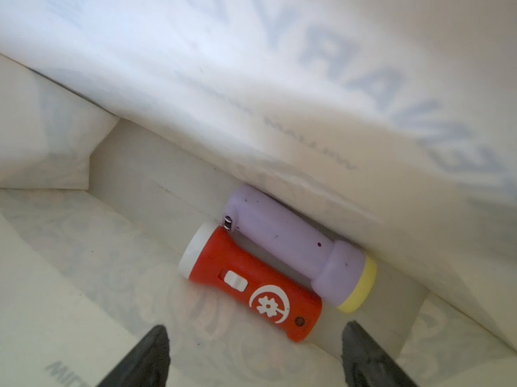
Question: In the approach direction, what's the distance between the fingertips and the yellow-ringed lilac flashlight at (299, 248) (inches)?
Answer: Approx. 3.3in.

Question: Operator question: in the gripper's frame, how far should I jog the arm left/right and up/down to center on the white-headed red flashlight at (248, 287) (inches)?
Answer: 0.2in to the left, then 2.0in down.

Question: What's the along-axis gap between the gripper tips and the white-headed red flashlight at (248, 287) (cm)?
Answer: Approx. 7.5cm.

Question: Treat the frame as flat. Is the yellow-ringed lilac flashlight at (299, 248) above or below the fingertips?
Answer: Above.

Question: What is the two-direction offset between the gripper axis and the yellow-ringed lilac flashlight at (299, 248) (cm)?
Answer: 3.2cm to the right, then 2.2cm down.

